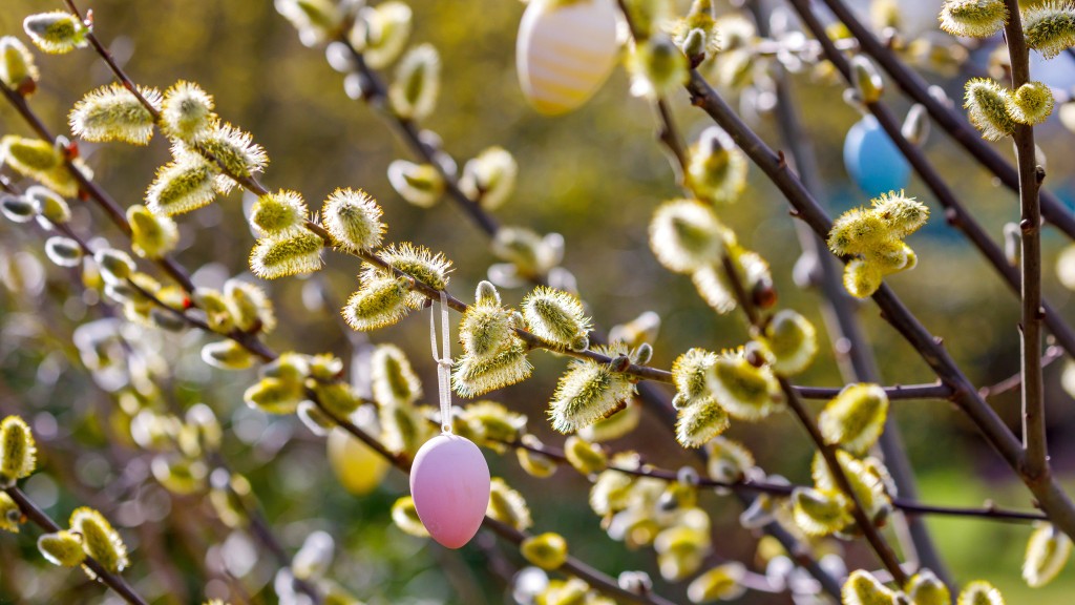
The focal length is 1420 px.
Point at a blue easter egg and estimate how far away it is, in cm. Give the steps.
Pixel: (875, 159)
Edge pixels: (855, 123), (891, 189)
Size in the image = √((891 - 855)² + (189 - 123)²) = 75 px
Physical size ≈ 4.1 cm
Distance = focal length × physical size / size in the image = 1420 × 4.1 / 75 = 77.6 cm
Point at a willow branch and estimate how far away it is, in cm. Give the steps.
Pixel: (787, 488)
Edge pixels: (499, 441), (1040, 519)
Size in the image = √((1040 - 499)² + (519 - 441)²) = 547 px
Physical size ≈ 21.1 cm
Distance = focal length × physical size / size in the image = 1420 × 21.1 / 547 = 54.8 cm
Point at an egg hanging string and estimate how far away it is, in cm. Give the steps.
Pixel: (442, 359)
Edge pixels: (439, 292), (447, 434)
Size in the image = √((447 - 439)² + (434 - 292)²) = 142 px
Physical size ≈ 4.9 cm
Distance = focal length × physical size / size in the image = 1420 × 4.9 / 142 = 49.0 cm
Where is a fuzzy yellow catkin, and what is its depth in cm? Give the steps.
Pixel: (116, 116)
Edge pixels: (69, 119), (160, 109)
Size in the image = √((160 - 69)² + (119 - 109)²) = 92 px
Physical size ≈ 3.0 cm
Distance = focal length × physical size / size in the image = 1420 × 3.0 / 92 = 46.3 cm
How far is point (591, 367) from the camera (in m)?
0.45
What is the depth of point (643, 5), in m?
0.47
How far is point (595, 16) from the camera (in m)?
0.60
